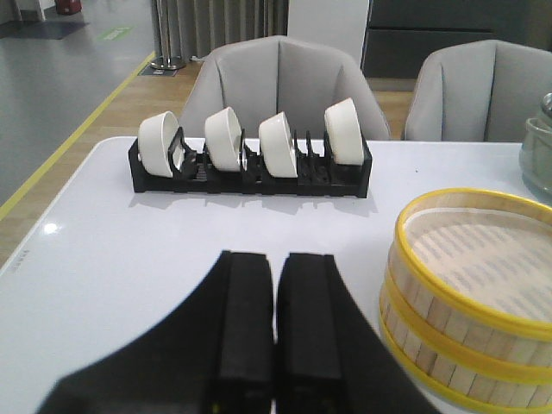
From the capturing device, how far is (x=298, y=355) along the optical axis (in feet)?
0.252

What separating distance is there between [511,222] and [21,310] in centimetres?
59.6

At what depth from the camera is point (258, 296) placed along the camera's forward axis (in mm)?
94

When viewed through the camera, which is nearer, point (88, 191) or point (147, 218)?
point (147, 218)

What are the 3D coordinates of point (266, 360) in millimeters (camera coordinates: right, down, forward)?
(-2, 31, 76)

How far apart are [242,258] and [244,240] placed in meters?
0.524

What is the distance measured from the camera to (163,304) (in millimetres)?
518

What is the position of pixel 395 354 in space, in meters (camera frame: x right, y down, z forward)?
(0.129, 0.181, 0.461)

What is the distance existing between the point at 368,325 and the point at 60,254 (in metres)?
0.598

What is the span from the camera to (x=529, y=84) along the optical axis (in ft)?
3.435

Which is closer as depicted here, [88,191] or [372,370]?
[372,370]

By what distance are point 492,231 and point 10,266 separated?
0.616m

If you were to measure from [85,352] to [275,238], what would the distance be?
287 millimetres

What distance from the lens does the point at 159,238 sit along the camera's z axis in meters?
0.626

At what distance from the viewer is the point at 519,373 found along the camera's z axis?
0.374 metres

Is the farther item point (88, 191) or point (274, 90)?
point (274, 90)

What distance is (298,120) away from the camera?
1.043 metres

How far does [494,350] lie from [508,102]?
0.880 m

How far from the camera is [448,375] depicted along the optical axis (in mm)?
409

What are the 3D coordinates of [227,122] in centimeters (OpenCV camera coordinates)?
(-8.2, -10.8, 70.3)

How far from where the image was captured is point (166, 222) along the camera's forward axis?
2.157 ft

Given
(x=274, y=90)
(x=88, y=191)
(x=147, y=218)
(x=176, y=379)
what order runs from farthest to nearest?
(x=274, y=90)
(x=88, y=191)
(x=147, y=218)
(x=176, y=379)

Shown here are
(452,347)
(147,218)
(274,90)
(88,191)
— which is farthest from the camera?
(274,90)
